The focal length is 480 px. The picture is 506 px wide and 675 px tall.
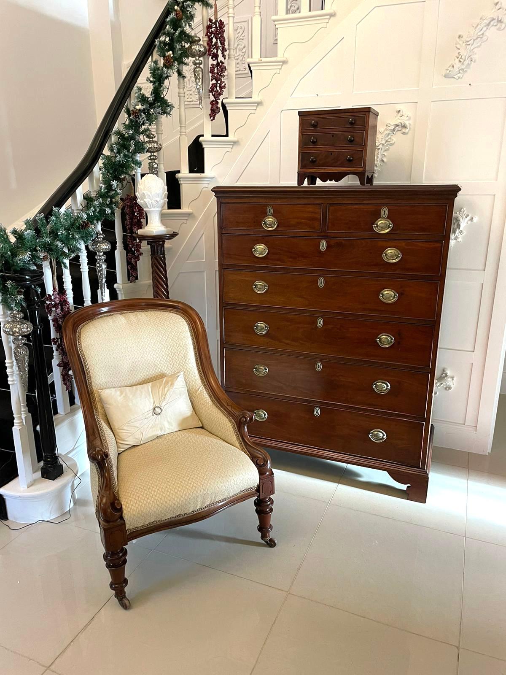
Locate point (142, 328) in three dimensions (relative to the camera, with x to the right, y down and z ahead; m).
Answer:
(-0.51, -0.04, 2.22)

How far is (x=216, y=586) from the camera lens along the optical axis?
6.15 feet

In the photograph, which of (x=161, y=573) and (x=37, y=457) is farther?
(x=37, y=457)

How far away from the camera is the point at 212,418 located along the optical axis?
218 cm

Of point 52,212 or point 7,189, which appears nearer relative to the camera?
point 52,212

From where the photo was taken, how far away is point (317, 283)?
232cm

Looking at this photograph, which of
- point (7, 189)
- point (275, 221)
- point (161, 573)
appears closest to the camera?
point (161, 573)

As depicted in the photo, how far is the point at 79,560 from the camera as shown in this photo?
6.61 ft

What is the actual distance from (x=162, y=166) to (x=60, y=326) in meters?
1.16

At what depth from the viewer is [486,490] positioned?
2479 mm

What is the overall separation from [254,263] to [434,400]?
1.37 m

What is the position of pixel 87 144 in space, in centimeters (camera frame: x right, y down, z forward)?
(-139, -162, 404)

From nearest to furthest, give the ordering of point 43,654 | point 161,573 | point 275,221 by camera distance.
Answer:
point 43,654, point 161,573, point 275,221

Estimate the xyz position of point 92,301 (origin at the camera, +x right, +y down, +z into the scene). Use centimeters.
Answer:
(-97, -21, 290)

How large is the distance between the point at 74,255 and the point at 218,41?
1.47m

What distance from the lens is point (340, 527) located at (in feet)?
7.23

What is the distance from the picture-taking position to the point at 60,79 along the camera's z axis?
369 centimetres

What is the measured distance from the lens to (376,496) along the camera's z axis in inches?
96.0

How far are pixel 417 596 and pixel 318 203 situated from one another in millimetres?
1676

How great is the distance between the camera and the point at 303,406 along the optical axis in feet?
8.20

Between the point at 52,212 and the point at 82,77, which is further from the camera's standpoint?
the point at 82,77

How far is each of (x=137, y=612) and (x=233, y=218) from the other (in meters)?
1.75

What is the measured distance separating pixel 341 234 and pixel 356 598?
151 cm
